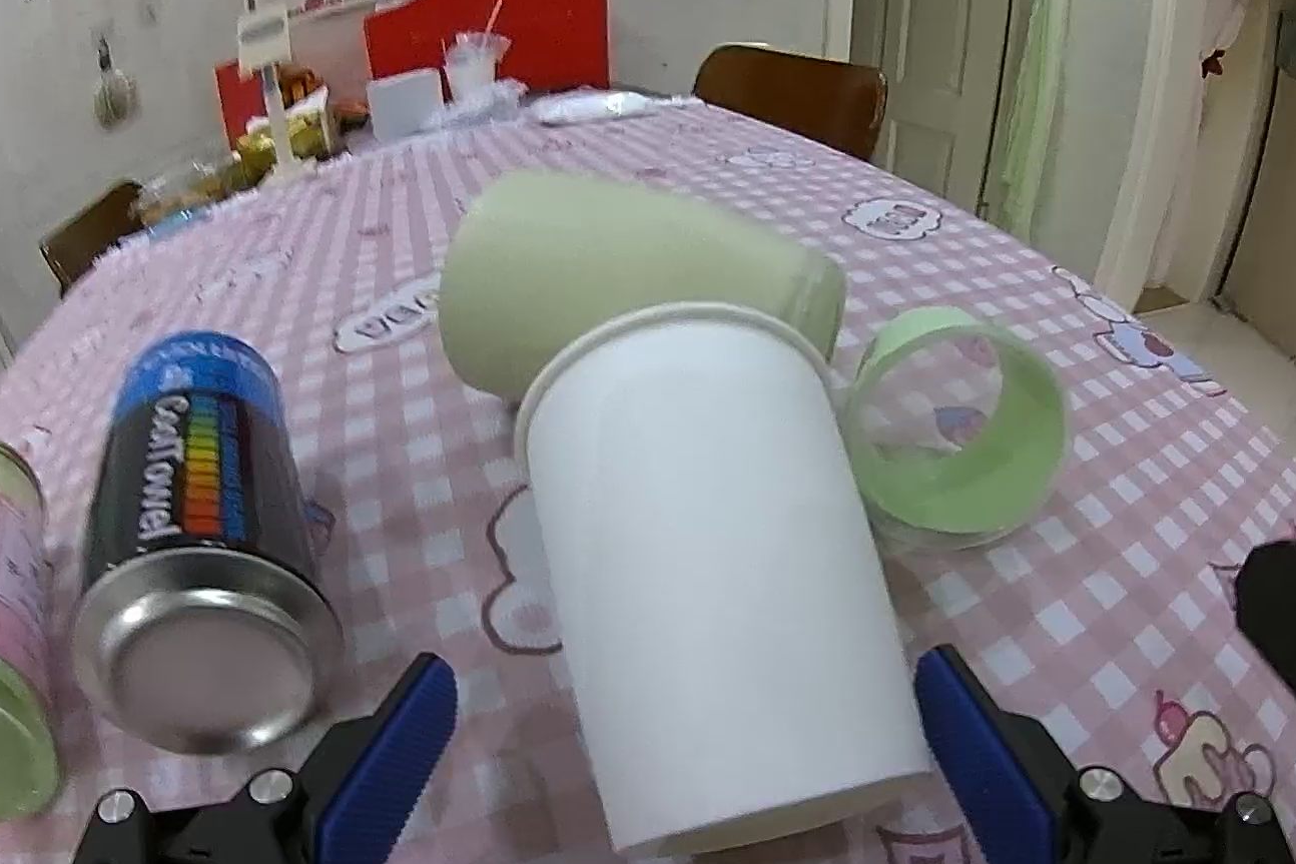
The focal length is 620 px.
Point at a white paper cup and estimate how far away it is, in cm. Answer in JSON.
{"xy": [735, 656], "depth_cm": 8.1}
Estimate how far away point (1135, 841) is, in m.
0.052
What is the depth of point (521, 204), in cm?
15.8
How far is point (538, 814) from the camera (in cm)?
11.4
